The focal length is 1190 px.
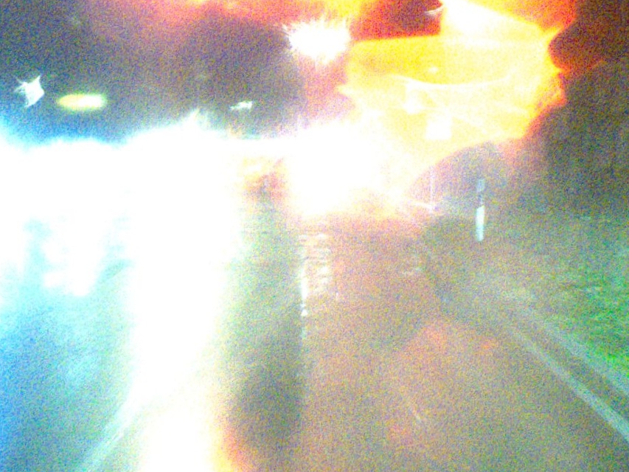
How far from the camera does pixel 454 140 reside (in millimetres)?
28535

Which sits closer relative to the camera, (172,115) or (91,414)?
(91,414)

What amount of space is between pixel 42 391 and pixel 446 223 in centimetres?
1690

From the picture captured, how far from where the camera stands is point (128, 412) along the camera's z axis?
7131 mm

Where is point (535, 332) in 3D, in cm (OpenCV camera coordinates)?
(204, 84, 1097)

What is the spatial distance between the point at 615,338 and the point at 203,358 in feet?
10.9

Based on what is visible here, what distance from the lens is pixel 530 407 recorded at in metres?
7.62

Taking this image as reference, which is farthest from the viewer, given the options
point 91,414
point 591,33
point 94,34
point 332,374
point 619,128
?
point 94,34

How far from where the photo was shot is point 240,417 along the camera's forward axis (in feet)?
23.4

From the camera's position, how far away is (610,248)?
42.8 feet

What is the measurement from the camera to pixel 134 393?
25.2 feet

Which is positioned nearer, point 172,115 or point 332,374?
point 332,374

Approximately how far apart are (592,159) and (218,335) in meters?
6.04

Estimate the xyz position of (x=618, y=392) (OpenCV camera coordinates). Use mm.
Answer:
(2109, 1032, 8280)

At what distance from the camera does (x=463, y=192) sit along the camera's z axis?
2861 cm

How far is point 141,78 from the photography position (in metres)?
38.1

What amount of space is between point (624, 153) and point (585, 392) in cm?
524

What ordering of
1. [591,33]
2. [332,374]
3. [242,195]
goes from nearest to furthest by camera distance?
[332,374], [591,33], [242,195]

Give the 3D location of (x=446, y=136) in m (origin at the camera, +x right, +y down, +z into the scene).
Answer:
(3.19, -2.29, 28.57)

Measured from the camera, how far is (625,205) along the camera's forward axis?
12588 mm

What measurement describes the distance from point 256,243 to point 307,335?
991cm

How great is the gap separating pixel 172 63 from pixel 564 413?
3221 cm

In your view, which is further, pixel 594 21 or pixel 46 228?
pixel 46 228
